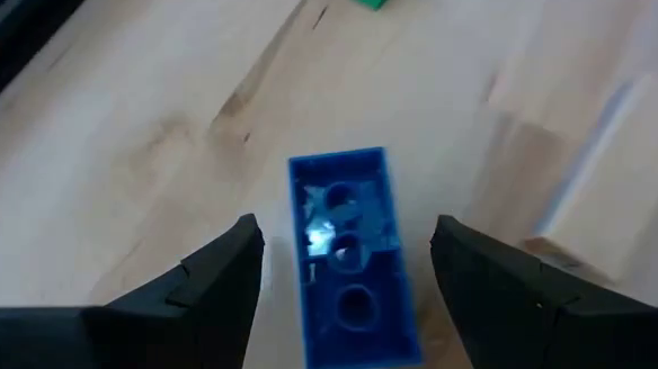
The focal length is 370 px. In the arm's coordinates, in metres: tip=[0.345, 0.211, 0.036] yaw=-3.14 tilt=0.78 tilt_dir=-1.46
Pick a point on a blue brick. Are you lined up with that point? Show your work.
Blue brick: pixel (349, 252)
Where the gripper would land if lowered vertically: (346, 238)
Gap right in the picture: about 0.001 m
Gap up in the picture: about -0.004 m
Picture right, in the arm's axes = (cos(yaw), sin(yaw)) = (cos(-3.14), sin(-3.14)) = (-1.000, -0.002)
Picture up, in the arm's axes = (-sin(yaw), cos(yaw)) = (0.002, -1.000)
Move = gap right * picture right + gap up * picture up = 0.001 * (-1.000, -0.002) + (-0.004) * (0.002, -1.000) = (-0.001, 0.004) m
Target = tip + move = (0.345, 0.211) + (-0.001, 0.004) = (0.344, 0.215) m
Length of the move = sqrt((-0.001)^2 + 0.004^2) = 0.004 m
Lined up (within 0.02 m)? 0.004 < 0.02, so yes
